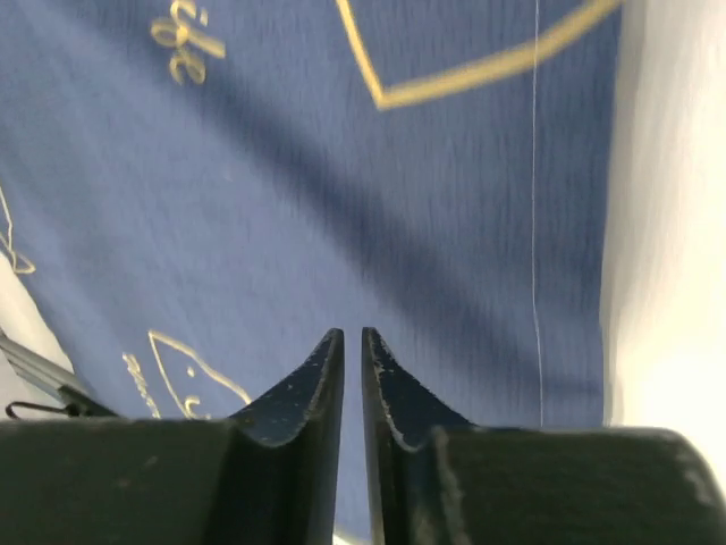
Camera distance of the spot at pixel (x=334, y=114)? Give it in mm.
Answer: 154
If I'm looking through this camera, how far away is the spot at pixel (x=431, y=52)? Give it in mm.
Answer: 127
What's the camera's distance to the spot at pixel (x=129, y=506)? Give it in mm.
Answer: 30
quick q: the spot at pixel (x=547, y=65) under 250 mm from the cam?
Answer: Yes
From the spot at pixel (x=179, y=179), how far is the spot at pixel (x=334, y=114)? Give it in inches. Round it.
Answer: 4
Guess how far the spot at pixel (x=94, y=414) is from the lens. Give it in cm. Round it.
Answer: 56
